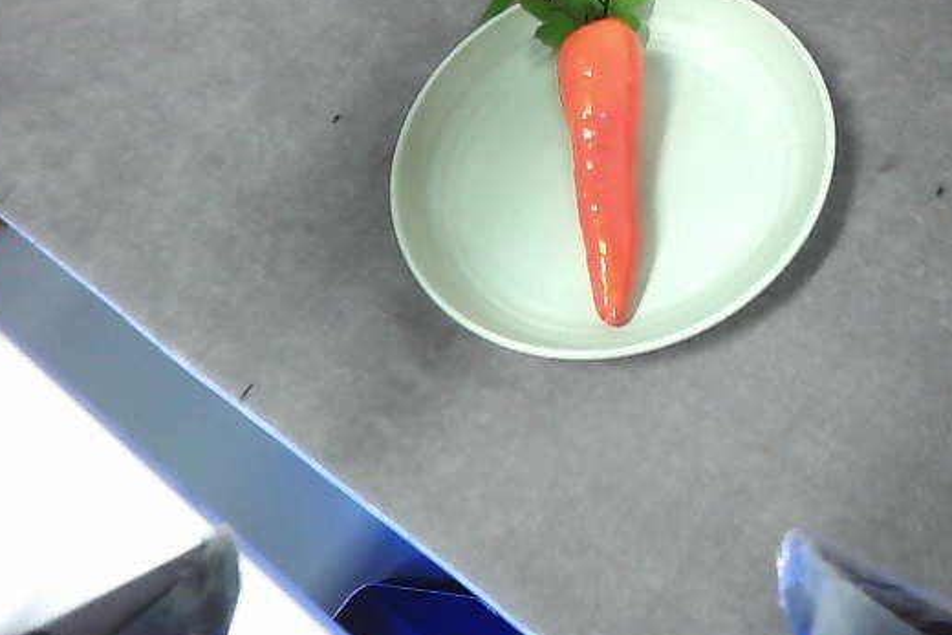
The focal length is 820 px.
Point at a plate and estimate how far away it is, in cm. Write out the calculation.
Pixel: (738, 163)
Endpoints: (392, 223), (833, 123)
Size in pixels = √((833 - 392)² + (223 - 123)²) = 452 px
Actual size ≈ 19.8 cm
Depth = focal length × actual size / size in pixels = 820 × 19.8 / 452 = 35.9 cm
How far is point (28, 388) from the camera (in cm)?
44.4
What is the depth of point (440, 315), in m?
0.395
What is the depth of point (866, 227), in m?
0.357
